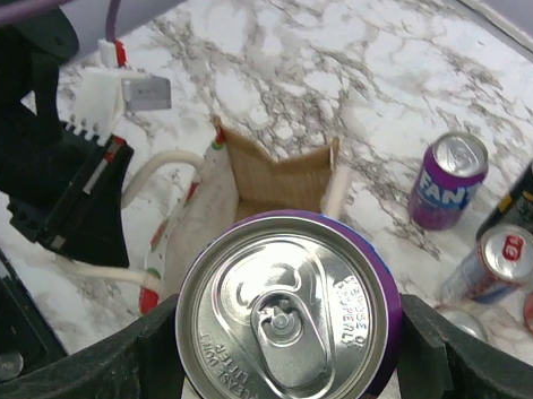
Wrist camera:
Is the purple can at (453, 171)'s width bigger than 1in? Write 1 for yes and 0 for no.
1

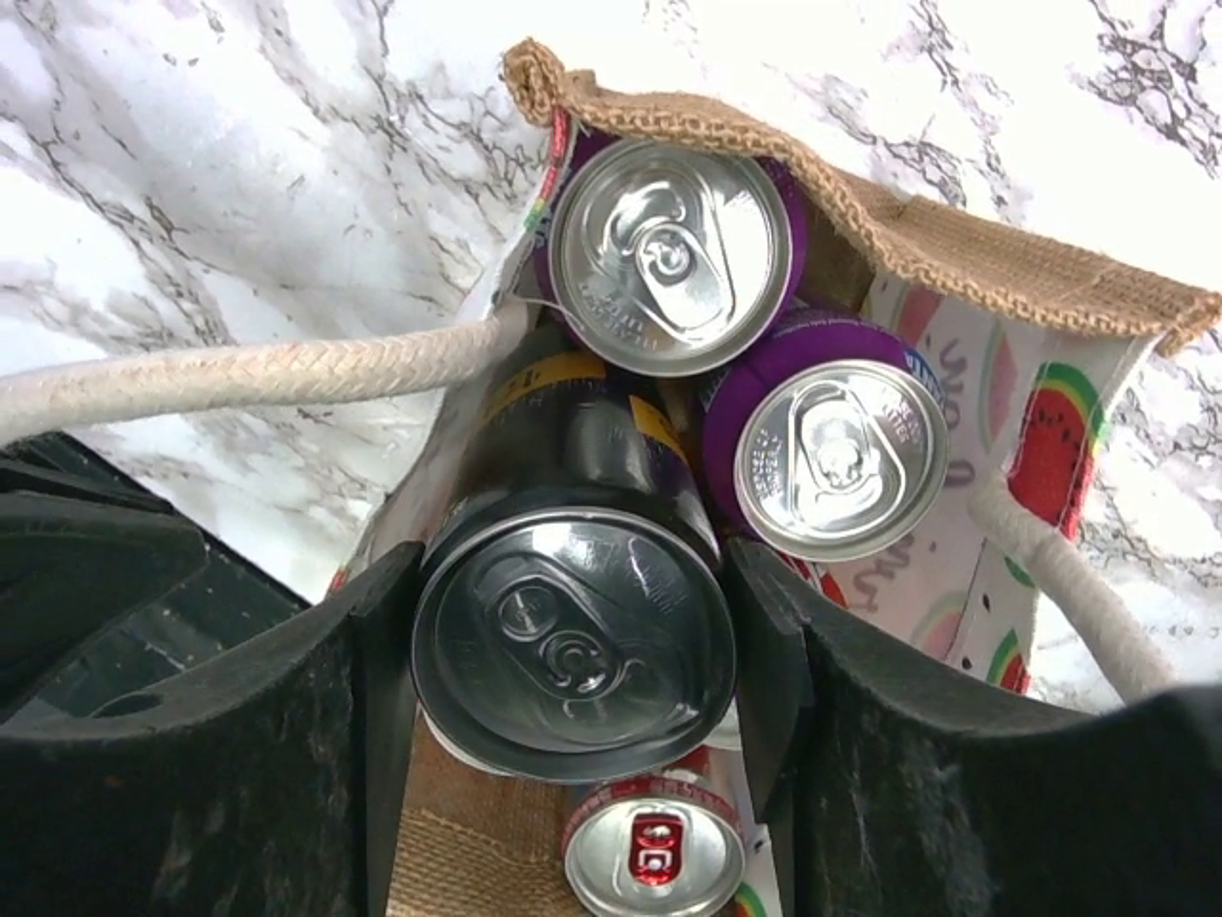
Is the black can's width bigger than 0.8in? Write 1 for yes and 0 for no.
1

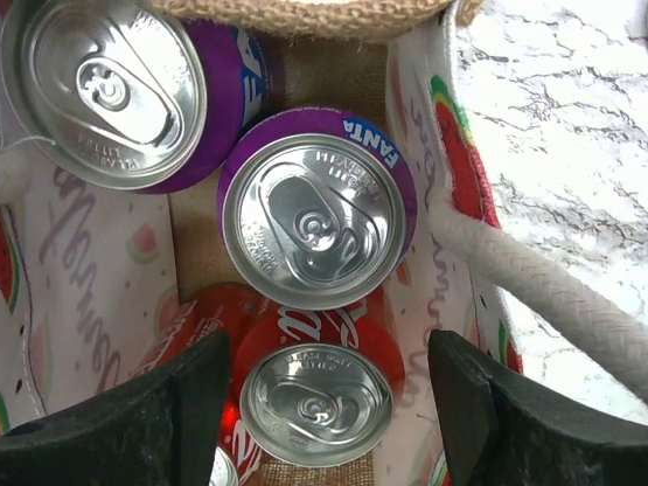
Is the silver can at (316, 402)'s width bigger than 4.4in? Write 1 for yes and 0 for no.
0

